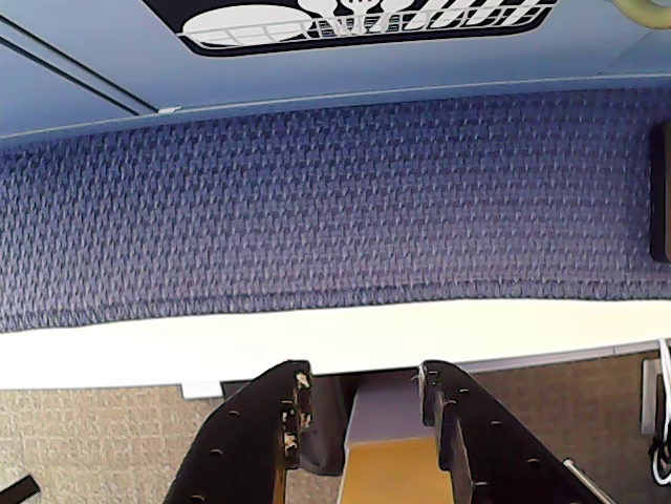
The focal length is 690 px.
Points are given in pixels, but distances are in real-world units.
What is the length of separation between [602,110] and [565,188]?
41mm

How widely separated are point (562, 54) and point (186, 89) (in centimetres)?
15.8

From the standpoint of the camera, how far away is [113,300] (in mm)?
335

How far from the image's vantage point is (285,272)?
32.9cm

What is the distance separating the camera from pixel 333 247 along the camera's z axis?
328 mm

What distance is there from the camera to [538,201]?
323 mm

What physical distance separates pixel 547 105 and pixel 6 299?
0.937 ft

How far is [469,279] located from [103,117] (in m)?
0.19

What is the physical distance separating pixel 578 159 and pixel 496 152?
0.04 metres

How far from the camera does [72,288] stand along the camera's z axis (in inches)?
13.20

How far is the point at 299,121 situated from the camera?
0.33 metres

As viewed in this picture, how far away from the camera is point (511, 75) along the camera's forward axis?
29.9 centimetres

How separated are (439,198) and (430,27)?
0.10m

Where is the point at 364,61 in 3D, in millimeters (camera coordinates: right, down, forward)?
(2, -74, 271)

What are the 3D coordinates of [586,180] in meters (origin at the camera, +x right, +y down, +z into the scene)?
(0.108, -0.032, 0.322)

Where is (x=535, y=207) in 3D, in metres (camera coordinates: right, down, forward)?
(0.083, -0.019, 0.323)

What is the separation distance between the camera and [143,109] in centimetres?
31.0

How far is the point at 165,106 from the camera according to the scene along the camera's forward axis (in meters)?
0.31
